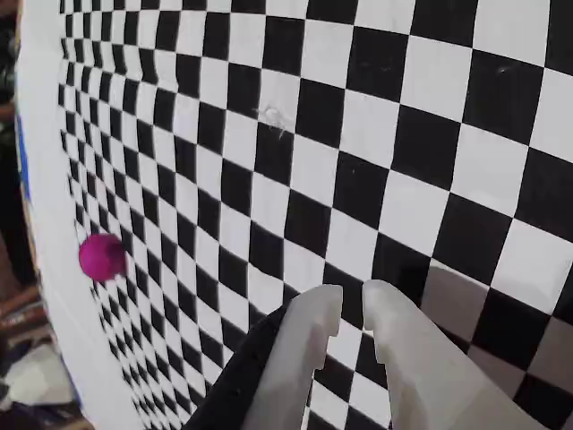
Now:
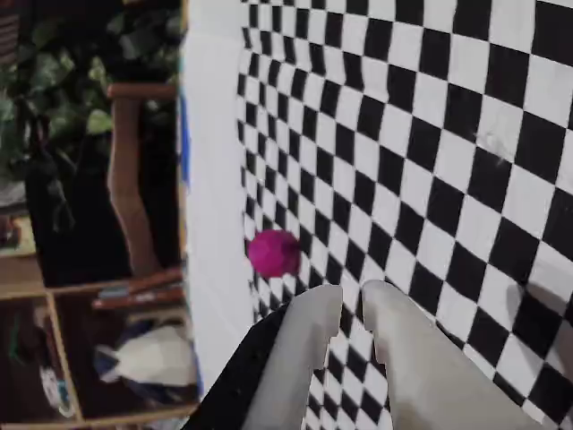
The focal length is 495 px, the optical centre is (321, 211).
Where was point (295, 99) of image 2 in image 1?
[102, 102]
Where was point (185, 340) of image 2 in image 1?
[58, 356]
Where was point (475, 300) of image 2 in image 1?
[280, 277]
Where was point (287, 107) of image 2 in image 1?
[97, 111]
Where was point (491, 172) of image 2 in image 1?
[275, 146]
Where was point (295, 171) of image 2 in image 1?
[109, 173]
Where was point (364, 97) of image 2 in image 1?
[158, 90]
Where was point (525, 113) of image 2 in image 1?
[302, 80]
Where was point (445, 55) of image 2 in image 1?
[225, 35]
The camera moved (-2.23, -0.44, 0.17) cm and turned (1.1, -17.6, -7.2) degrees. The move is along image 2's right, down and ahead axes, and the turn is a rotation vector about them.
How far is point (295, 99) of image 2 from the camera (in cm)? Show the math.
Match in image 1: (102, 102)
Lens distortion: too large to triangulate
Estimated depth ≈ 30.3 cm
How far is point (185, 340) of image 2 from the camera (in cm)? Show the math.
Match in image 1: (58, 356)
Lens distortion: too large to triangulate
Estimated depth ≈ 133.1 cm
